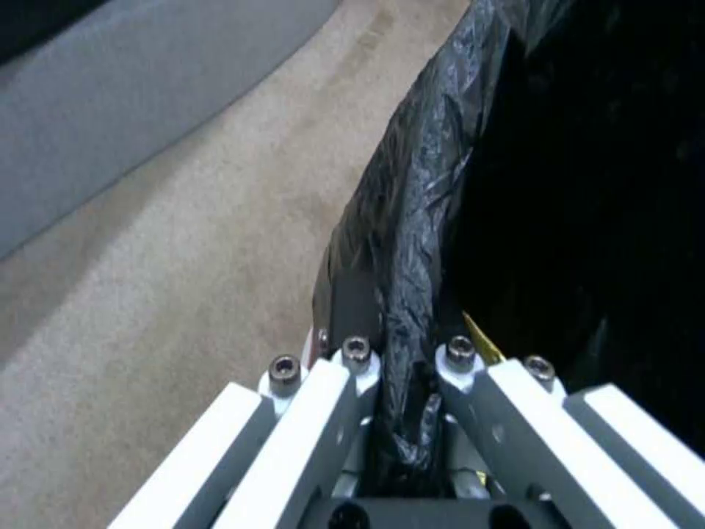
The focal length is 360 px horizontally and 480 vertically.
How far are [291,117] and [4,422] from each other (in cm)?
50.5

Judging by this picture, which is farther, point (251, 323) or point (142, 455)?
point (251, 323)

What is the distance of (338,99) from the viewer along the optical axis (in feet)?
2.312

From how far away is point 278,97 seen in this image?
2.234ft

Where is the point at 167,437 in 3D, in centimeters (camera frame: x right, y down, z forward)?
(-20.8, 14.6, 40.1)

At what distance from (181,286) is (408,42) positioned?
0.651m

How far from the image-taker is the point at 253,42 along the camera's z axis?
0.625m

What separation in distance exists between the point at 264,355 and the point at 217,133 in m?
0.322

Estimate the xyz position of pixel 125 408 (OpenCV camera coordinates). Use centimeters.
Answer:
(-26.0, 12.4, 40.7)

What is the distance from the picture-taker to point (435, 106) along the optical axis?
0.366 feet

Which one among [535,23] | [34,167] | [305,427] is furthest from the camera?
[34,167]

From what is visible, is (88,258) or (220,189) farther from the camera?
(220,189)

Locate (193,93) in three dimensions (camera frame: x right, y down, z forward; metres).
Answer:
(-0.255, -0.206, 0.571)

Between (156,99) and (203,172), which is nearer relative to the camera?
(156,99)

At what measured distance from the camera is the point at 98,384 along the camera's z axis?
413 mm

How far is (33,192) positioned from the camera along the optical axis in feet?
1.447

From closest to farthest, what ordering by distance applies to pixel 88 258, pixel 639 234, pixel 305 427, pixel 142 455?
pixel 305 427 → pixel 639 234 → pixel 142 455 → pixel 88 258

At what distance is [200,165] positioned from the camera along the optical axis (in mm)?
578

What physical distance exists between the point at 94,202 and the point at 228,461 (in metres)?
0.575

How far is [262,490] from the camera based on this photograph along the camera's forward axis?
6.1 centimetres

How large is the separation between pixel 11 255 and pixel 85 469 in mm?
250

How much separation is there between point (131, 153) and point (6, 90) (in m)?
0.162

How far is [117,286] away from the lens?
46.8 centimetres
